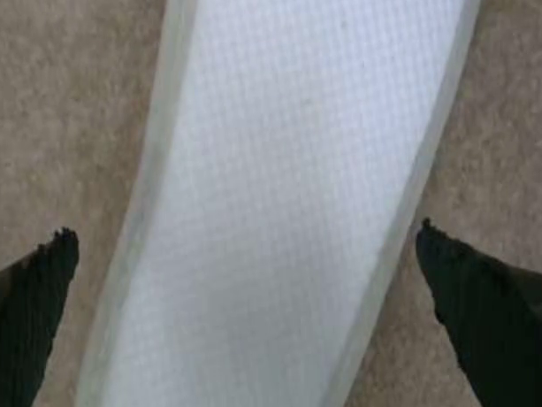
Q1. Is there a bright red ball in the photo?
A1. No, there is no bright red ball in view.

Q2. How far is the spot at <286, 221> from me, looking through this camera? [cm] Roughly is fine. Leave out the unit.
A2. 14

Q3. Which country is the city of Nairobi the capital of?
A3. Nairobi is the capital of Kenya.

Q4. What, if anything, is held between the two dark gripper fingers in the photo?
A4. Nothing

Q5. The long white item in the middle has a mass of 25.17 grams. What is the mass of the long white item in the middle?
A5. Its mass is 25.17 grams.

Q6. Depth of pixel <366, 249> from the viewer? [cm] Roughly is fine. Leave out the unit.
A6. 15

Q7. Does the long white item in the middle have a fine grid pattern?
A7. Yes, it does

